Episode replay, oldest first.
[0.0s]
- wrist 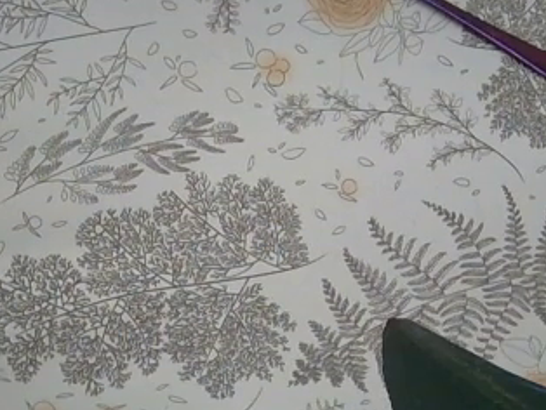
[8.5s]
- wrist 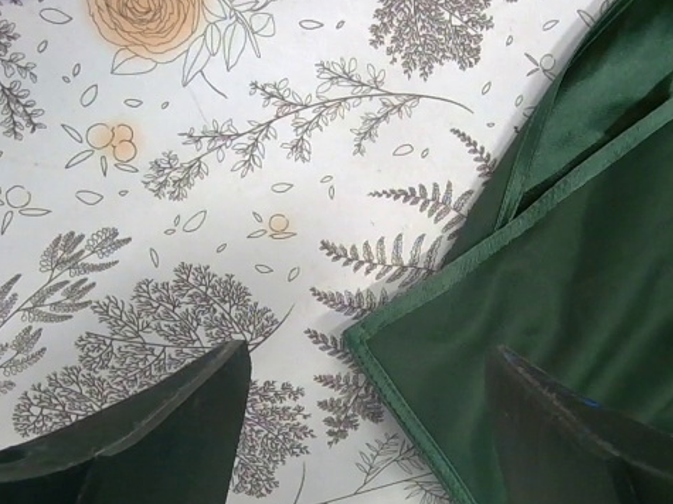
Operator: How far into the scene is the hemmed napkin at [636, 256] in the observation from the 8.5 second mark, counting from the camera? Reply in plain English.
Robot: The hemmed napkin at [636, 256] in the observation from the 8.5 second mark sits 8.9 inches from the camera.
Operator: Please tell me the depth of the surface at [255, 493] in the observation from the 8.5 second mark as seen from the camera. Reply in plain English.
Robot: The surface at [255, 493] in the observation from the 8.5 second mark is at a depth of 9.4 inches.
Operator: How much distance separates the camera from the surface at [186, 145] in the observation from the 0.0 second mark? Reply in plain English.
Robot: The distance from the camera to the surface at [186, 145] in the observation from the 0.0 second mark is 12.3 inches.
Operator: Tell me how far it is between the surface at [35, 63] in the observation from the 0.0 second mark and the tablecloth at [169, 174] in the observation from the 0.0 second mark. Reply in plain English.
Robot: A straight line from the surface at [35, 63] in the observation from the 0.0 second mark to the tablecloth at [169, 174] in the observation from the 0.0 second mark would be 3.0 inches long.
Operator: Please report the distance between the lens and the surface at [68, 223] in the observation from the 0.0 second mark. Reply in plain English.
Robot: The camera sees the surface at [68, 223] in the observation from the 0.0 second mark at a depth of 11.8 inches.
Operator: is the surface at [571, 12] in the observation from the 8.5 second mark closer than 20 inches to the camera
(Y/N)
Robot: Y
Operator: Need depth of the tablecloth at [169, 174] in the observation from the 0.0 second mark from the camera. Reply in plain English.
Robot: The depth at the tablecloth at [169, 174] in the observation from the 0.0 second mark is 12.3 inches.
